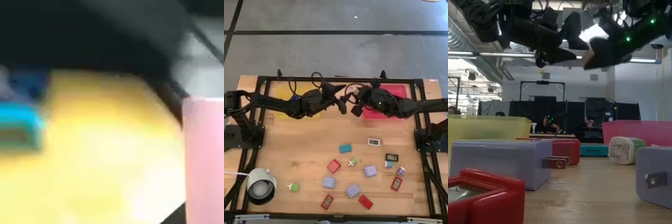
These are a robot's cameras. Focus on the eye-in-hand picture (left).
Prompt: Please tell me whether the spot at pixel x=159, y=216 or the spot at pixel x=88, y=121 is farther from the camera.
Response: spot at pixel x=88, y=121

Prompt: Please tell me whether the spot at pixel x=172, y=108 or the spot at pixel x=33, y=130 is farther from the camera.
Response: spot at pixel x=172, y=108

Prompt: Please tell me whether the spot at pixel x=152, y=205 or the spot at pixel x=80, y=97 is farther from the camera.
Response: spot at pixel x=80, y=97

